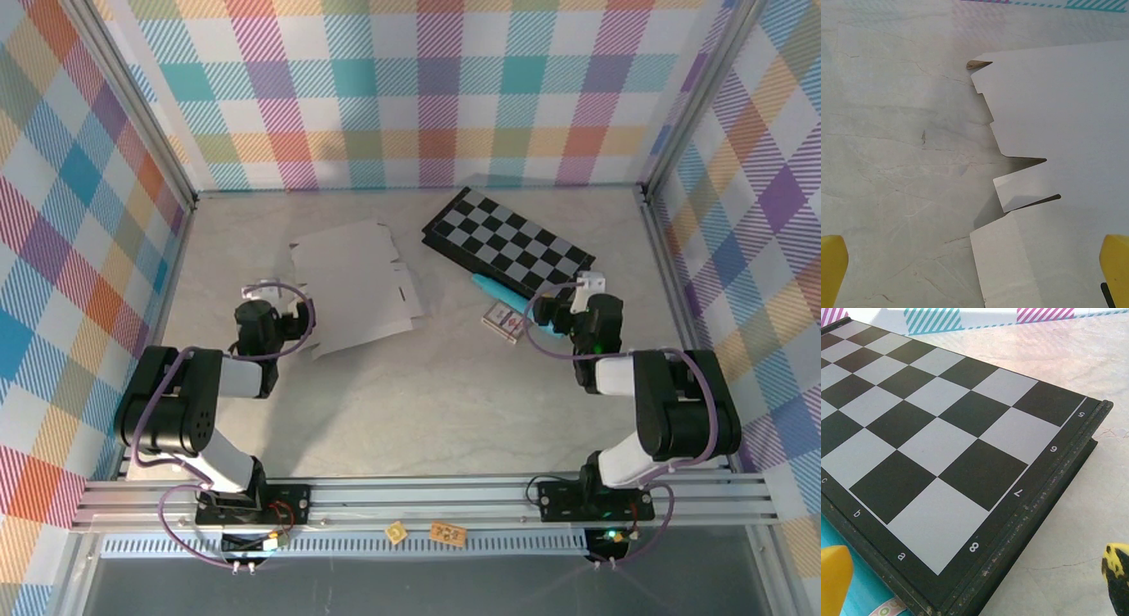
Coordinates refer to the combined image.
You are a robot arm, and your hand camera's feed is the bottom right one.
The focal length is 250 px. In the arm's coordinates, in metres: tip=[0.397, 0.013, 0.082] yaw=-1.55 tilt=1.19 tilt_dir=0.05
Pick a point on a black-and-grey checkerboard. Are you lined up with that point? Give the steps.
Black-and-grey checkerboard: pixel (917, 436)
Spot straight below the gripper: (981, 581)
Error right in the picture ≈ -0.043 m
Error up in the picture ≈ 0.097 m
Picture right, in the arm's axes = (cos(yaw), sin(yaw)) = (cos(-1.55), sin(-1.55)) = (0.021, -1.000)
Picture up, in the arm's axes = (-sin(yaw), cos(yaw)) = (1.000, 0.021)
Move = error right · picture right + error up · picture up = -0.043 · (0.021, -1.000) + 0.097 · (1.000, 0.021) = (0.096, 0.045) m
New position = tip + move = (0.397, 0.013) + (0.096, 0.045) = (0.493, 0.058) m
Length of the move = √(0.096² + 0.045²) = 0.106 m
Lined up (within 0.02 m)? 0.106 ≥ 0.02, so no
